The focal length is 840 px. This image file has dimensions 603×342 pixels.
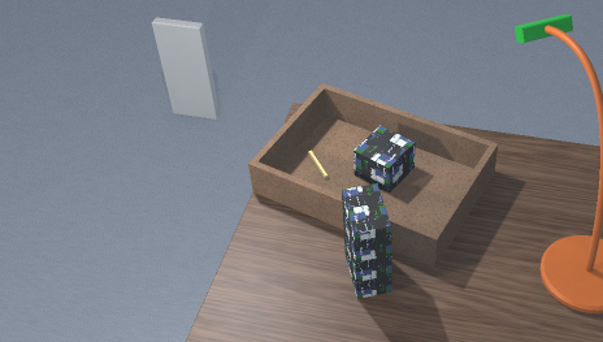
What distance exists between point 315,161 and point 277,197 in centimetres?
11.6

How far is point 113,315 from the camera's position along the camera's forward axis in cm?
250.4

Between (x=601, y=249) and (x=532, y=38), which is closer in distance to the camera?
(x=532, y=38)

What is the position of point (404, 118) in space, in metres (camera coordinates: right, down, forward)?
(0.199, -0.100, 1.609)

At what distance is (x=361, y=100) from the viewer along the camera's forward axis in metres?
1.646

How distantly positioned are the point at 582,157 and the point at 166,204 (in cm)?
155.7

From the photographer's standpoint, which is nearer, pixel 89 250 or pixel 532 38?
pixel 532 38

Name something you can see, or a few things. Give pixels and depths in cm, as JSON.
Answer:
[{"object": "box", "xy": [368, 241], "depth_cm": 130.7}]

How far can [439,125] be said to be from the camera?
5.182 ft

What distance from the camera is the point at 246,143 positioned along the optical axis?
2.975 meters

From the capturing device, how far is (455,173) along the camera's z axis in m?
1.588

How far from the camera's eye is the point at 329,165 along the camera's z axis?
1628 mm

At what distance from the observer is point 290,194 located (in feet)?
5.037

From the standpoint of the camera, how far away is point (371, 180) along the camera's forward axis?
62.09 inches

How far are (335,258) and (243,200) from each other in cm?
133.6

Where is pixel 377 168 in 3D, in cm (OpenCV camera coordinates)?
(13.9, -0.5, 154.1)

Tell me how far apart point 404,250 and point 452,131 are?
0.259 metres

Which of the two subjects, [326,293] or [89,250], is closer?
[326,293]
